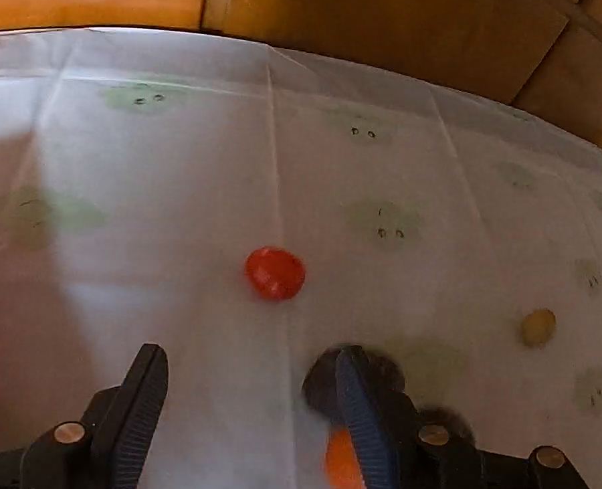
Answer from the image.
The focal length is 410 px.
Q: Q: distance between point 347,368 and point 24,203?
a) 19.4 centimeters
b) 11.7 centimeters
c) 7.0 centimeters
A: a
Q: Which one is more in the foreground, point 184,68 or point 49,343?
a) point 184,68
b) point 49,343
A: b
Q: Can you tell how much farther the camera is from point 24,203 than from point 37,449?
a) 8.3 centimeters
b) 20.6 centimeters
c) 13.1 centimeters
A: c
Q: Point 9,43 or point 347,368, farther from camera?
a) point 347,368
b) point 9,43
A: b
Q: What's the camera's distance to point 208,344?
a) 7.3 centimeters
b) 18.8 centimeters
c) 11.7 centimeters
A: b
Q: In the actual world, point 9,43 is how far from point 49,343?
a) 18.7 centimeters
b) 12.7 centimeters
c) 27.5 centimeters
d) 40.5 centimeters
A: c
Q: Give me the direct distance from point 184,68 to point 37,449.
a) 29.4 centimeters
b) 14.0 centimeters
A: a
